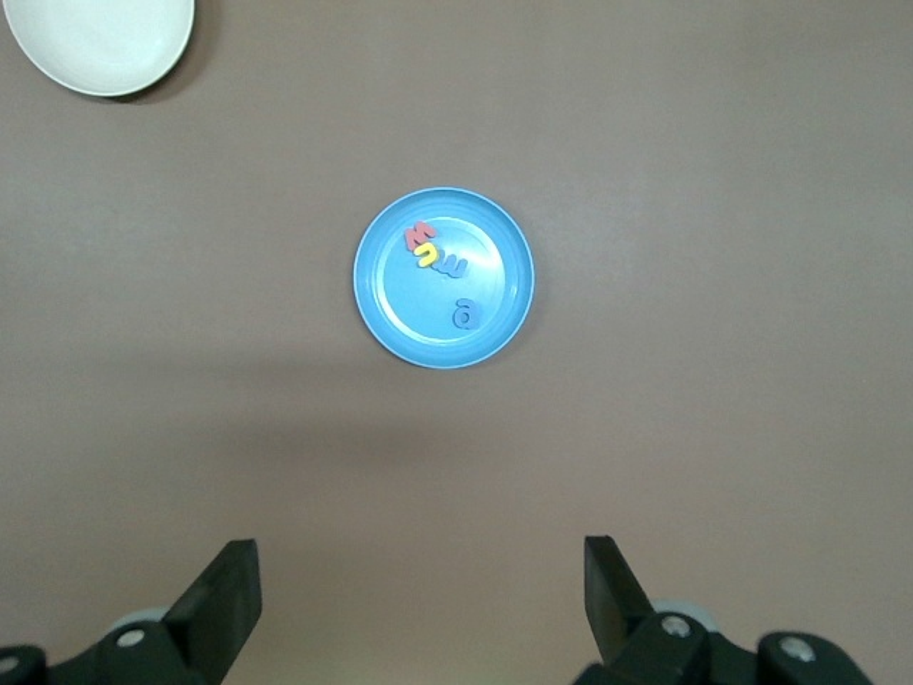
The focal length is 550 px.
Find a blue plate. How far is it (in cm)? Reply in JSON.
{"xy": [445, 277], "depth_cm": 62.6}
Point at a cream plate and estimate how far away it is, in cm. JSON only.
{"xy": [106, 49], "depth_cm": 59.5}
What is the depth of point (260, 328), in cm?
63.7
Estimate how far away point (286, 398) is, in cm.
64.7
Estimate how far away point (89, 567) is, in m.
0.672
